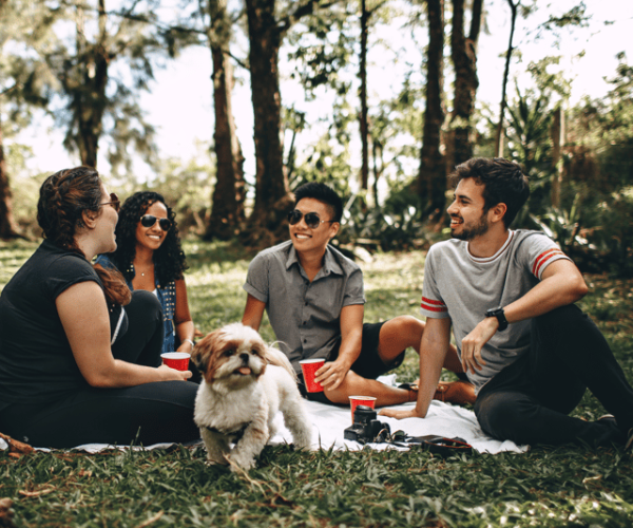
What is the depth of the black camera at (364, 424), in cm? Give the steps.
Opposite edges: (344, 429), (390, 429)
Actual size ≈ 28.4 cm
Size in pixels = 390 − 344 = 46 px
Focal length ≈ 490 px
Depth = focal length × actual size ÷ size in pixels = 490 × 28.4 ÷ 46 = 302.5 cm
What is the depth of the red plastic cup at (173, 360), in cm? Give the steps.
Opposite edges: (160, 356), (189, 360)
Actual size ≈ 18.3 cm
Size in pixels = √((189 − 160)² + (360 − 356)²) = 29 px
Depth = focal length × actual size ÷ size in pixels = 490 × 18.3 ÷ 29 = 309.2 cm
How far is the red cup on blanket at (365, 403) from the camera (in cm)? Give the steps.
Opposite edges: (353, 395), (353, 423)
Actual size ≈ 18.7 cm
Size in pixels = 423 − 395 = 28 px
Depth = focal length × actual size ÷ size in pixels = 490 × 18.7 ÷ 28 = 327.2 cm
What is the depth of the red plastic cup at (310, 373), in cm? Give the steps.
Opposite edges: (312, 358), (312, 392)
Actual size ≈ 22.6 cm
Size in pixels = 392 − 358 = 34 px
Depth = focal length × actual size ÷ size in pixels = 490 × 22.6 ÷ 34 = 325.7 cm
